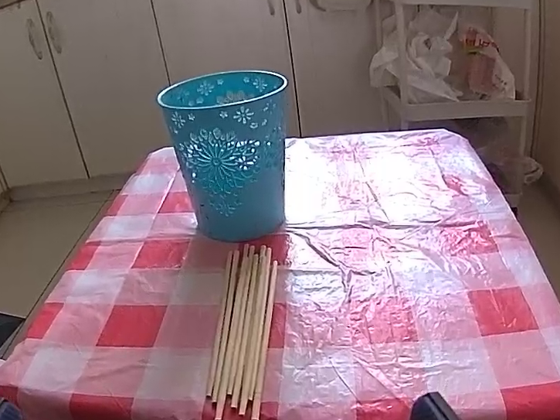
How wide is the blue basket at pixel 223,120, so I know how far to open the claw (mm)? around 109 mm
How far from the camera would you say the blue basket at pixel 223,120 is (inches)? around 16.6 in
